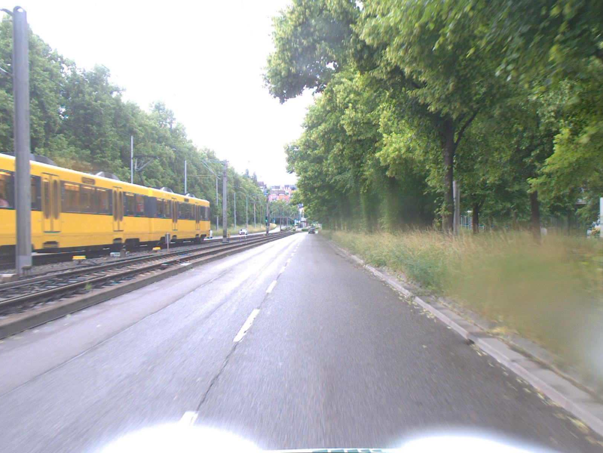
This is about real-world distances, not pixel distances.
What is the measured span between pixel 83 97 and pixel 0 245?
145ft

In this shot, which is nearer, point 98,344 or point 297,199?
point 98,344

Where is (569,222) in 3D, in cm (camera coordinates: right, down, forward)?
(2751, -39, 6138)

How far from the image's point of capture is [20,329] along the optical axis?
859 cm

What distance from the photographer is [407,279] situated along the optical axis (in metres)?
15.6

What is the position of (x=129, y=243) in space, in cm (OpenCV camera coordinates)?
(-900, 86, 3237)

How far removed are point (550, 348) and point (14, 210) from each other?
18.4m

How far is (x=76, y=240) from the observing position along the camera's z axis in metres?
25.2

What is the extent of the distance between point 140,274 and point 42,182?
7211 millimetres

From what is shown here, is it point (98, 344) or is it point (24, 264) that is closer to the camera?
point (98, 344)

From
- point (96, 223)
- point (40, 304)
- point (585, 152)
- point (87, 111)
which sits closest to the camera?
point (40, 304)

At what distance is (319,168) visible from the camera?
155ft

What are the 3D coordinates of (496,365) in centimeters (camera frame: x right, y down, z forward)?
(219, 150, 679)

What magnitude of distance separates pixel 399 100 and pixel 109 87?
165 ft

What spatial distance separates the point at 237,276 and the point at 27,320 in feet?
31.2

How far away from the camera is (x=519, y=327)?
7.51 m

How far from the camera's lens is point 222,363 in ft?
22.5

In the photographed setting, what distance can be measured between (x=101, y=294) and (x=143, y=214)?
2408 centimetres

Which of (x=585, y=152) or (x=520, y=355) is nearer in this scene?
(x=520, y=355)

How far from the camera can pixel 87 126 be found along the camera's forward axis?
198 ft

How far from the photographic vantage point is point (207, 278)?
676 inches

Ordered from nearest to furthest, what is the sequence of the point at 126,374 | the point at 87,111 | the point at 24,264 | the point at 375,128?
the point at 126,374
the point at 24,264
the point at 375,128
the point at 87,111

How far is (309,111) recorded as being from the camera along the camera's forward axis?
28.7 metres
